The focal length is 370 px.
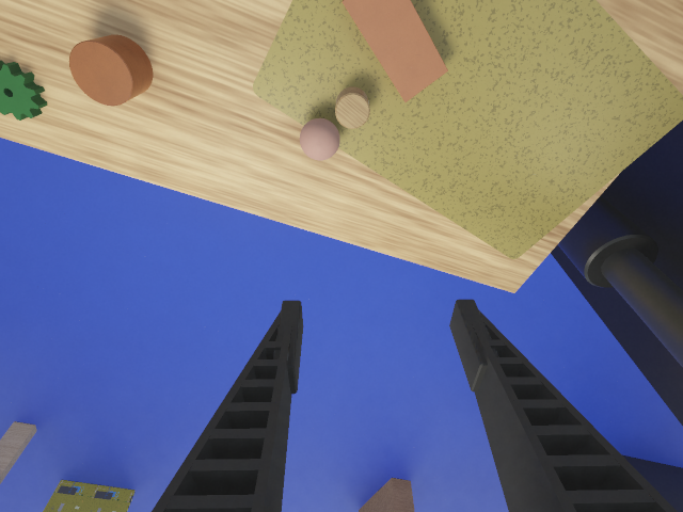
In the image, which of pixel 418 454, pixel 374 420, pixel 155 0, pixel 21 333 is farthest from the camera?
pixel 418 454

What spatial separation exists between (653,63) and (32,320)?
2.019m

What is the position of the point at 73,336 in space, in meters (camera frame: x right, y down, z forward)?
(-1.156, 0.347, 1.577)

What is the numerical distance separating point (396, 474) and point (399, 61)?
257.7 centimetres

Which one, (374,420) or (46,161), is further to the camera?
(374,420)

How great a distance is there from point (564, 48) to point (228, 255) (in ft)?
3.793

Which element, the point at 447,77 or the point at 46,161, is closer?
the point at 447,77

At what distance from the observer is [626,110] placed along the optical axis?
1.276ft

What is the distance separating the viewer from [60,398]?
6.102ft

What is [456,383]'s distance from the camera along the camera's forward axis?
5.785 feet

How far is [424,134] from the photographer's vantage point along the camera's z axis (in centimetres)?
40.6

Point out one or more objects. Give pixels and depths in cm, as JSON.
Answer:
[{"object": "block", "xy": [398, 43], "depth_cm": 33.2}, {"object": "ball", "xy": [319, 139], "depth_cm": 36.7}, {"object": "gear", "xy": [19, 92], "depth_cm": 36.9}, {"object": "cylinder", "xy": [352, 108], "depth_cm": 36.3}]

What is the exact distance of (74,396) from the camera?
6.062ft

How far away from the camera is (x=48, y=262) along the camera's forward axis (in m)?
1.336

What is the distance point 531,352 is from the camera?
5.322 ft

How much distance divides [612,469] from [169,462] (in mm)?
2755

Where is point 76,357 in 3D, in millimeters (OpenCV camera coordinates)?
(-1205, 463, 1664)

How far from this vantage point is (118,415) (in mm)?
1953
